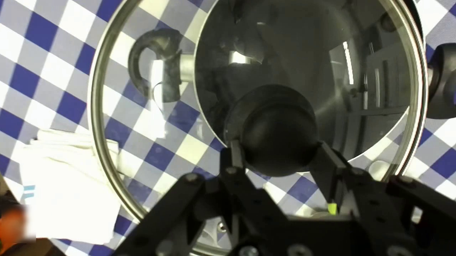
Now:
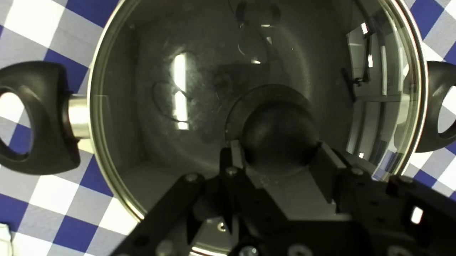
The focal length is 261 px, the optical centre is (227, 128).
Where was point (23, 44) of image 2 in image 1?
[143, 16]
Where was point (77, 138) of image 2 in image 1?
[181, 81]
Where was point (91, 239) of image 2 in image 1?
[169, 162]
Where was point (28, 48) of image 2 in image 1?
[146, 19]
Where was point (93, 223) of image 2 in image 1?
[172, 150]
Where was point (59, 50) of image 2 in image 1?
[165, 21]
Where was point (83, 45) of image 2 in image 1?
[182, 18]
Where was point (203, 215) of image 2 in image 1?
on the gripper
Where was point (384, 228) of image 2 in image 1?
on the gripper
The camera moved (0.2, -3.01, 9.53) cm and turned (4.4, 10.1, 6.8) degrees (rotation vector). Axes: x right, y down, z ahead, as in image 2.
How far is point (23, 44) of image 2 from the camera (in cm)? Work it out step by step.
Same point in image 1: (143, 16)
Lens distortion: small
Corrected for the turn = (143, 16) rotated by (-4.4, -10.1, -6.8) degrees = (79, 45)
Disparity in x = 79 − 23 = 56 px
Pixels from centre = 79 − 227 = -148 px
Depth = (focal length × move right − pixels from centre × move ahead) ÷ disparity = (261 × 0.2 − (-148) × 9.53) ÷ 56 = (52.2 − (-1410.44)) ÷ 56 = 1462.64 ÷ 56 = 26.1 cm
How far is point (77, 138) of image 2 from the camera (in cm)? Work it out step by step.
Same point in image 1: (181, 81)
Lens distortion: small
Corrected for the turn = (181, 81) rotated by (-4.4, -10.1, -6.8) degrees = (128, 108)
Disparity in x = 128 − 77 = 51 px
Pixels from centre = 128 − 227 = -99 px
Depth = (focal length × move right − pixels from centre × move ahead) ÷ disparity = (261 × 0.2 − (-99) × 9.53) ÷ 51 = (52.2 − (-943.47)) ÷ 51 = 995.67 ÷ 51 = 19.5 cm
